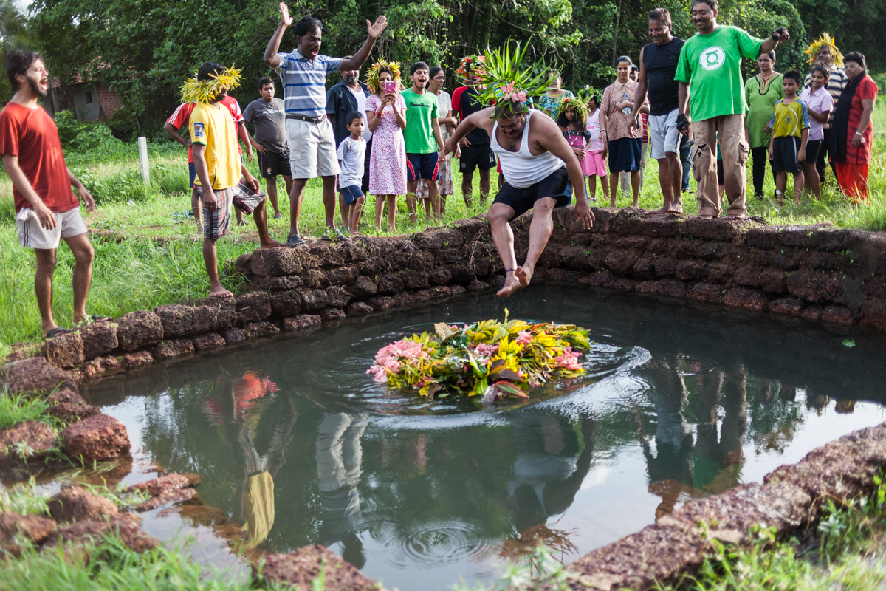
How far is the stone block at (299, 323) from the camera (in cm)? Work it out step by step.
Edges: (281, 326), (321, 318)
True size ≈ 40.1 cm
Apparent size = √((321 − 281)² + (326 − 318)²) = 41 px
Focal length ≈ 730 px
Distance from the camera = focal length × true size ÷ apparent size = 730 × 40.1 ÷ 41 = 714.0 cm
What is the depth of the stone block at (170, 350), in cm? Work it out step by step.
Edges: (152, 353), (192, 343)
True size ≈ 36.6 cm
Apparent size = √((192 − 152)² + (353 − 343)²) = 41 px
Distance from the camera = focal length × true size ÷ apparent size = 730 × 36.6 ÷ 41 = 651.7 cm
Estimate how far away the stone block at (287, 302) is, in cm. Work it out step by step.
Edges: (270, 303), (300, 303)
True size ≈ 29.6 cm
Apparent size = 300 − 270 = 30 px
Distance from the camera = focal length × true size ÷ apparent size = 730 × 29.6 ÷ 30 = 720.3 cm
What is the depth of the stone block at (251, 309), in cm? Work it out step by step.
Edges: (236, 310), (270, 304)
True size ≈ 32.8 cm
Apparent size = √((270 − 236)² + (310 − 304)²) = 35 px
Distance from the camera = focal length × true size ÷ apparent size = 730 × 32.8 ÷ 35 = 684.1 cm
